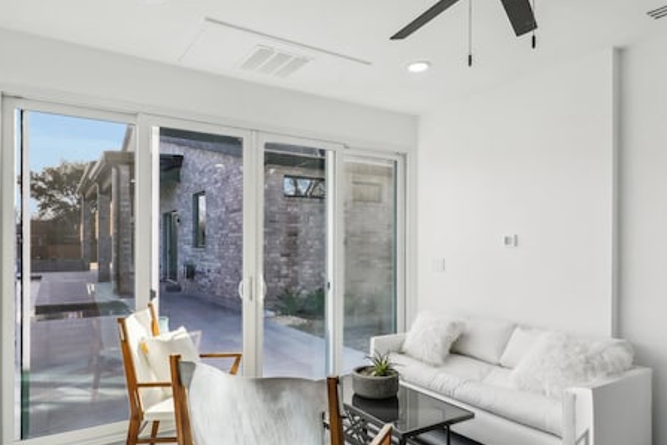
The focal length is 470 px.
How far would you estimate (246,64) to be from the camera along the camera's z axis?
3.48 metres

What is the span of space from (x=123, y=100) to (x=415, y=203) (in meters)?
2.88

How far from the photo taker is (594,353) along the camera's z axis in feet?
9.73

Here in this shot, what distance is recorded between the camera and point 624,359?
2972 mm

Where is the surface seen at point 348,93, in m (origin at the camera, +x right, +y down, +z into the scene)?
(0.12, -1.12, 4.18)

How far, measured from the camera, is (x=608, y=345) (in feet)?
10.00

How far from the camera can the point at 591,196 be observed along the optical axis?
3465 millimetres

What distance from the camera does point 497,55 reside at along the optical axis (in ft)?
11.4

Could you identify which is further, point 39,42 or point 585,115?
point 585,115

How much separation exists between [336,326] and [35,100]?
296cm

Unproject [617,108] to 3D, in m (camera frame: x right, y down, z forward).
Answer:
(1.93, -0.78, 3.40)

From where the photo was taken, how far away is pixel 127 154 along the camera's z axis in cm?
330

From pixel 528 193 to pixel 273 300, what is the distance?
2.25 m

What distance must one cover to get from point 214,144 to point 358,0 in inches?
65.0

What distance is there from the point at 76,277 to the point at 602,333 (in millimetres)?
3624

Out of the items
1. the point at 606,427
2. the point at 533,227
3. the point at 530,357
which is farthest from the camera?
the point at 533,227

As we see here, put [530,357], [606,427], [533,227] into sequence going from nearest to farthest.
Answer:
[606,427], [530,357], [533,227]

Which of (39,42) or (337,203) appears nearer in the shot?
(39,42)

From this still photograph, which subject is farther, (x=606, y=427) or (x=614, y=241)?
(x=614, y=241)

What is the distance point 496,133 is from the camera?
4163 mm

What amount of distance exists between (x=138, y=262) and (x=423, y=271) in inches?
108

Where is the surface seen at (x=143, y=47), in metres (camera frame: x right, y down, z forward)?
(-1.29, -1.18, 3.16)

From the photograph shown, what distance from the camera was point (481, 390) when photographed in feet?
10.3
